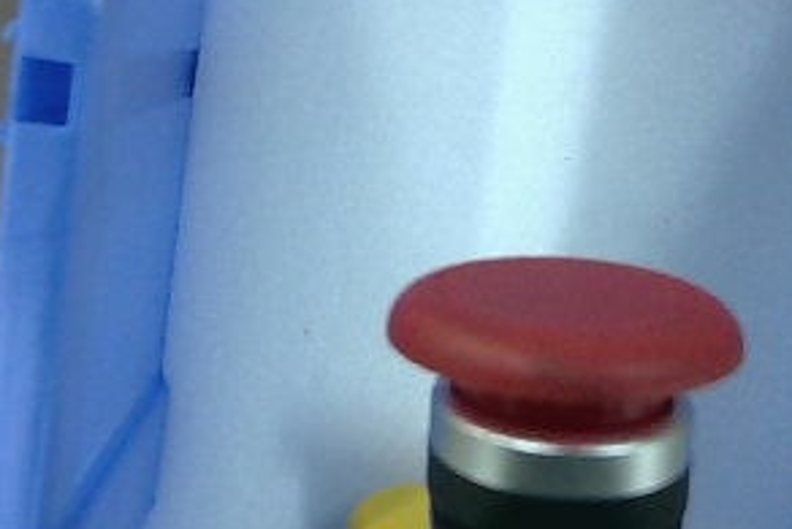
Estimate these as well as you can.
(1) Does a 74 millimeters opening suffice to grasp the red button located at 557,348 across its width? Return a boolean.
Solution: True
